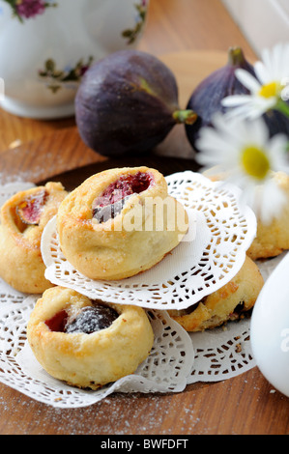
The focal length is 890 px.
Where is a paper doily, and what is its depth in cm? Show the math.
Position in the image: (183, 262)
Endpoints: (53, 283), (254, 221)
Span in the image = sqrt((254 - 53)^2 + (283 - 221)^2) = 210 px
Physical span: about 10.4 cm
Distance from the camera = focal length * physical span / span in the image = 890 * 10.4 / 210 = 44.1 cm
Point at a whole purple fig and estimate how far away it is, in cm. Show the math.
Position in the image: (128, 103)
Endpoints: (78, 129), (175, 79)
Span in the image = sqrt((175 - 78)^2 + (129 - 79)^2) = 109 px
Physical span: about 6.7 cm
Distance from the camera = focal length * physical span / span in the image = 890 * 6.7 / 109 = 54.7 cm
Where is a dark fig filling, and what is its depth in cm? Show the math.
Position in the image: (83, 320)
Endpoints: (46, 325), (118, 314)
Span in the image = sqrt((118 - 46)^2 + (325 - 314)^2) = 73 px
Physical span: about 3.4 cm
Distance from the camera = focal length * physical span / span in the image = 890 * 3.4 / 73 = 41.5 cm
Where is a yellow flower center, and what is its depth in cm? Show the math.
Position in the image: (255, 162)
Endpoints: (246, 147), (263, 178)
Span in the image = sqrt((263 - 246)^2 + (178 - 147)^2) = 35 px
Physical span: about 1.2 cm
Distance from the camera = focal length * physical span / span in the image = 890 * 1.2 / 35 = 30.5 cm
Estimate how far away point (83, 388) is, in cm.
42.0
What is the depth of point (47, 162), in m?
0.560
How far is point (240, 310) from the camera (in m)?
0.450
